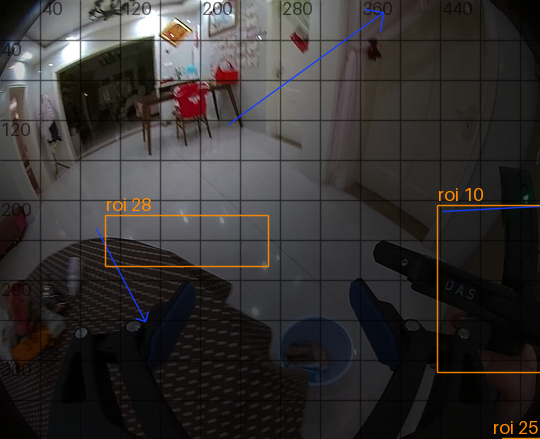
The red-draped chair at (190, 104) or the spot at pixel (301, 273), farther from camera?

the red-draped chair at (190, 104)

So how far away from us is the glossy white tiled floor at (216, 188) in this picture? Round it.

1.6 m

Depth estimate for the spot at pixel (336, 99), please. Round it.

1.2 m

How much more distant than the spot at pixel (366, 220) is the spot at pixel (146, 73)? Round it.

1.5 m

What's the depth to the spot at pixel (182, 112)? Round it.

2.1 m

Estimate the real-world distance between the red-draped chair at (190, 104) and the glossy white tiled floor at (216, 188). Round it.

1.3 m

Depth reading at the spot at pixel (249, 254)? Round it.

1.1 m

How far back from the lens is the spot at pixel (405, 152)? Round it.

1.2 m

